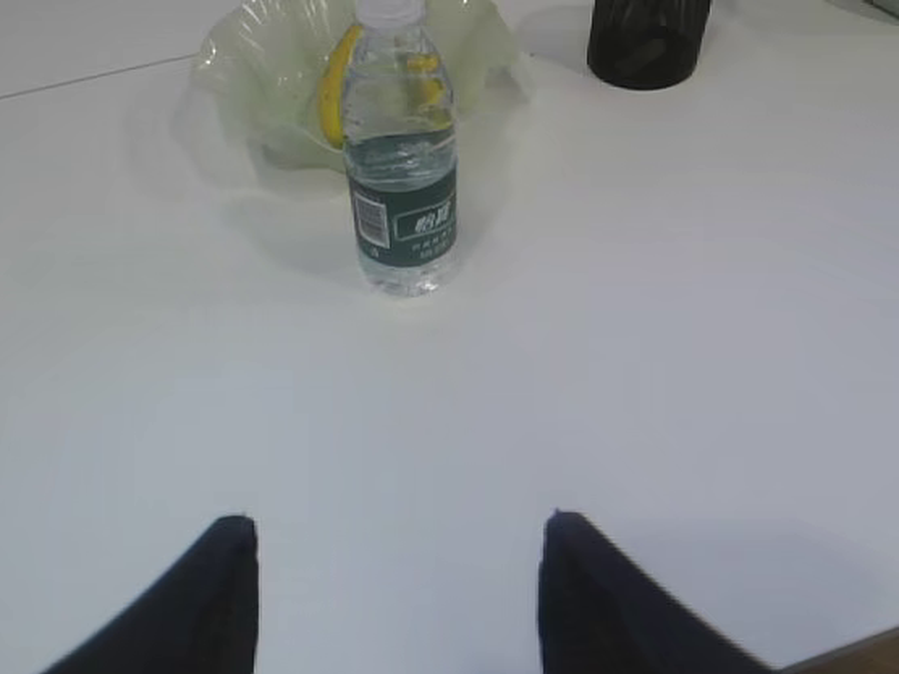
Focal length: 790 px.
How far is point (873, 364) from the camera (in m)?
0.41
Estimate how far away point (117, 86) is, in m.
0.64
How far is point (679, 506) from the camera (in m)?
0.37
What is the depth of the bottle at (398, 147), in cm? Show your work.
Physical size ≈ 5.6 cm
Opposite edges: (344, 150), (454, 145)
Apparent size = √((454 - 344)² + (150 - 145)²) = 110 px
Distance from the camera = focal length × physical size / apparent size = 790 × 5.6 / 110 = 40.2 cm
